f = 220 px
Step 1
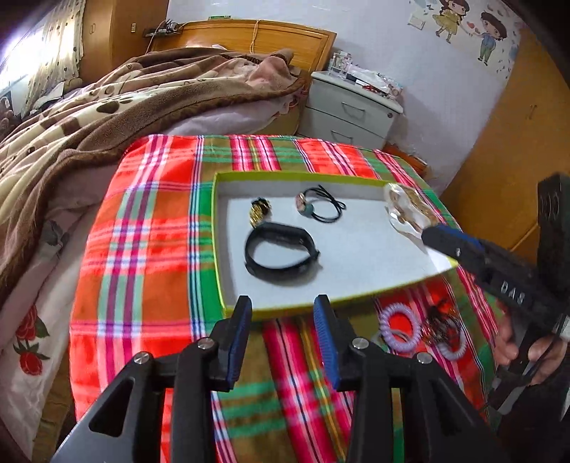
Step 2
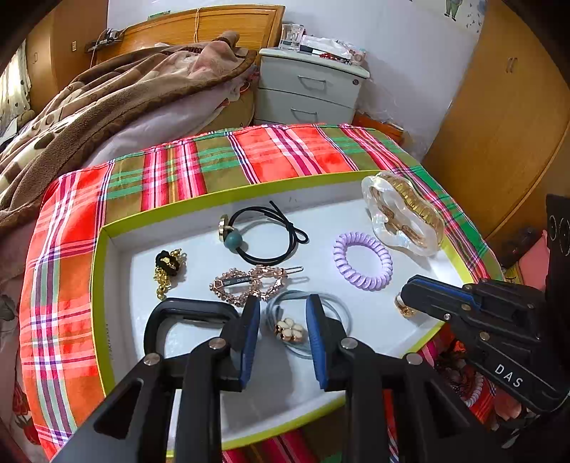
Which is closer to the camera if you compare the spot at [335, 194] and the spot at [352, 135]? the spot at [335, 194]
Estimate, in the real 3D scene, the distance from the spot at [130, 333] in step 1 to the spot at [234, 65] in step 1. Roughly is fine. 1087mm
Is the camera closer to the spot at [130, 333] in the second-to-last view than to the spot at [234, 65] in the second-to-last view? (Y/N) Y
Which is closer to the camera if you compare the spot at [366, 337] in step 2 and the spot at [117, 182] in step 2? the spot at [366, 337] in step 2
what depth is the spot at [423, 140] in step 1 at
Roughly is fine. 1035mm
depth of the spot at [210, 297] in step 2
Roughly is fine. 137mm
